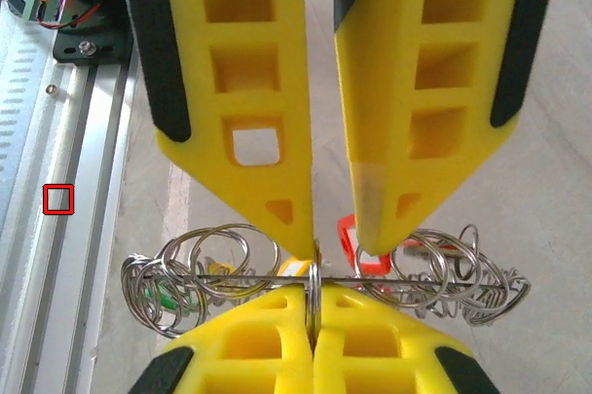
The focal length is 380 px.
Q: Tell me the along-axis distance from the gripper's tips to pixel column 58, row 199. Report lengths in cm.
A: 19 cm.
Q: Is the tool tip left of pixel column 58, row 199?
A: No.
